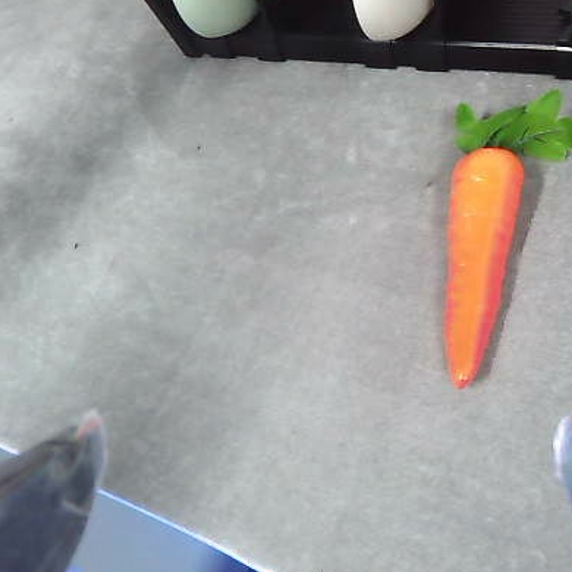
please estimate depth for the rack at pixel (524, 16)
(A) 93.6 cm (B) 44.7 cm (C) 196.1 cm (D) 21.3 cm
(B) 44.7 cm
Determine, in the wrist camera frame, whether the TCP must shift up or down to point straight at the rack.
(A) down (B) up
(B) up
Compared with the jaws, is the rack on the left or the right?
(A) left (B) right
(B) right
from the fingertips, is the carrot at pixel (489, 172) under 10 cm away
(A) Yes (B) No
(B) No
